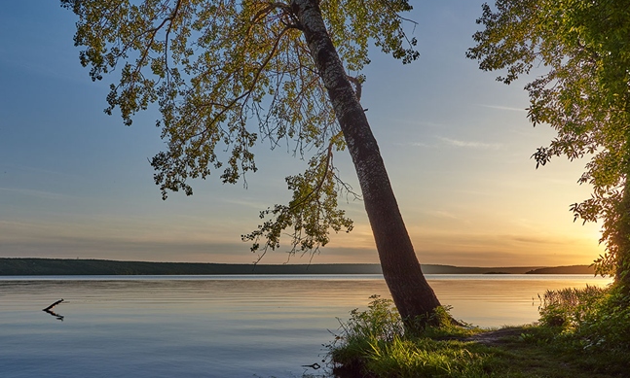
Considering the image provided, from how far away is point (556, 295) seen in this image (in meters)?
23.6

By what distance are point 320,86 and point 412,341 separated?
34.9ft

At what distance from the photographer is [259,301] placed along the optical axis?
33.7 m

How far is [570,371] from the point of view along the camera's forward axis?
8.55 metres

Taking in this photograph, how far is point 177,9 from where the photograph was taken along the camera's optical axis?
17224 mm

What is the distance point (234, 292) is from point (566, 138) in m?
34.7

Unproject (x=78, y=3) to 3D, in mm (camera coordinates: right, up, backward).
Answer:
(-6959, 5460, -15289)

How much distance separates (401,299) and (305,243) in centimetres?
441

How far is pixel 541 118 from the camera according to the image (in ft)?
53.0

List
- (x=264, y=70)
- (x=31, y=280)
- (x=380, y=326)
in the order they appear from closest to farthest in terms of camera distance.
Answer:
(x=380, y=326) < (x=264, y=70) < (x=31, y=280)

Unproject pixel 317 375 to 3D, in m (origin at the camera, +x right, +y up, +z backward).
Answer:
(0.06, -4.02, -10.99)

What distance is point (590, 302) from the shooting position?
37.4ft

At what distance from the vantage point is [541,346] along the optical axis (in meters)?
10.6

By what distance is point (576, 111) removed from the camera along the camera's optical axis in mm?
18057

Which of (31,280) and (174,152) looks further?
(31,280)

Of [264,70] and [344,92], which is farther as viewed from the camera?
[264,70]

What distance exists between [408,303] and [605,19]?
24.1 ft

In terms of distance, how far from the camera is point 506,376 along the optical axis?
807cm

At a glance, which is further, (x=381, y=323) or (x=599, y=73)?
(x=381, y=323)

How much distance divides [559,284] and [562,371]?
2574 inches

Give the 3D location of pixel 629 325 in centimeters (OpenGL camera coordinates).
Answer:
(575, -250, -939)

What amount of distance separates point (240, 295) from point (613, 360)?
34082 mm

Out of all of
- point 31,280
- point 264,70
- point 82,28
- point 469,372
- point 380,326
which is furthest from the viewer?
point 31,280
